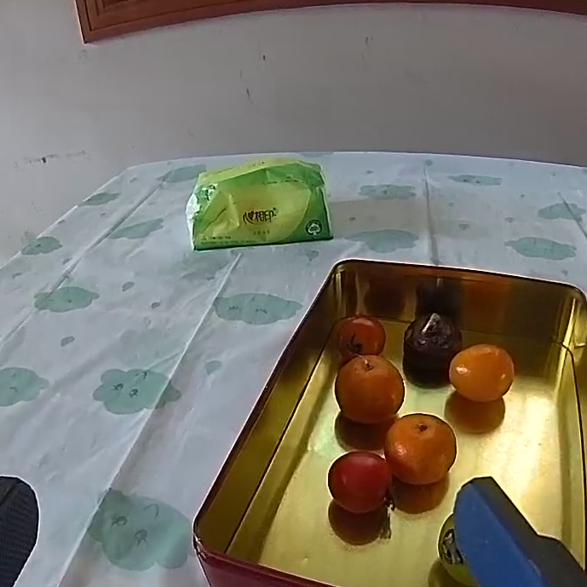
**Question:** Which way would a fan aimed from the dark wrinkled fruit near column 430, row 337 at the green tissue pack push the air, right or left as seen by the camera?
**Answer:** Left.

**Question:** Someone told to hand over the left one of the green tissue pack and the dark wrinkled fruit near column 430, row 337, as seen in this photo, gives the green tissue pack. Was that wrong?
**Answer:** No.

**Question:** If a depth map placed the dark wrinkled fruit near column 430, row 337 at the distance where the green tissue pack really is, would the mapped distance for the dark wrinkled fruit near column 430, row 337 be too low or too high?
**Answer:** Too high.

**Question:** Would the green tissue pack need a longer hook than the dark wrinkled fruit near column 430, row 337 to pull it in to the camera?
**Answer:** Yes.

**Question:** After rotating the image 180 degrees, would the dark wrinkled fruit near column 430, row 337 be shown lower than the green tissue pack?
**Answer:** No.

